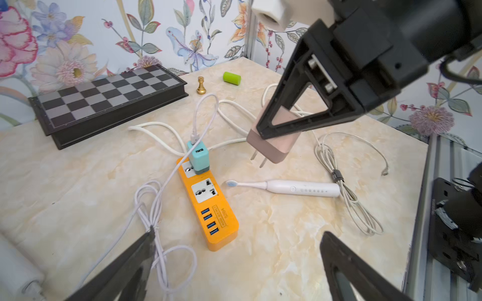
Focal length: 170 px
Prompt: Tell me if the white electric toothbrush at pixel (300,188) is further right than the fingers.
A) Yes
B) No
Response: A)

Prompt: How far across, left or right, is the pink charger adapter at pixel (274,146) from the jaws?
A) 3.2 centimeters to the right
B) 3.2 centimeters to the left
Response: A)

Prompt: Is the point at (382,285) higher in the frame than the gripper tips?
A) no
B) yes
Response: A)

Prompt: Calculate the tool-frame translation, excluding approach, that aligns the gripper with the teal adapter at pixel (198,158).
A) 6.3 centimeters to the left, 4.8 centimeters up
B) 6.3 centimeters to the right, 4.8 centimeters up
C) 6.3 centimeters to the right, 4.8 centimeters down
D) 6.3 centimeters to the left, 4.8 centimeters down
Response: D)

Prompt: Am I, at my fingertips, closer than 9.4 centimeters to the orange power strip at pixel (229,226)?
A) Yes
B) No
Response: B)

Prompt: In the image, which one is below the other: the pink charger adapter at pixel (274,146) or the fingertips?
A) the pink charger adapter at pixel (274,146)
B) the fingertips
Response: B)

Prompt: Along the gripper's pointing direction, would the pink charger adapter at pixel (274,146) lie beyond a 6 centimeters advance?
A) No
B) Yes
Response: B)

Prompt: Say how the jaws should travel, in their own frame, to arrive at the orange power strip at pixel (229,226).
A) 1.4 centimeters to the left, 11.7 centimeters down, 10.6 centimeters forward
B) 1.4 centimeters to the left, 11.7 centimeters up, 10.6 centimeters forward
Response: A)

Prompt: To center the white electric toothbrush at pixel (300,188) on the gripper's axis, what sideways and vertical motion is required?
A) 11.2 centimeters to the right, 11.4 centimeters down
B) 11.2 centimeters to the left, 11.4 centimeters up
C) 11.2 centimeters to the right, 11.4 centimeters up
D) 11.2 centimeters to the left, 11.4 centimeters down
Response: A)

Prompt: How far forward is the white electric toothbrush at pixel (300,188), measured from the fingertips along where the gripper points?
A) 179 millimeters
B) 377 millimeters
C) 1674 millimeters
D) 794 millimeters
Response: A)

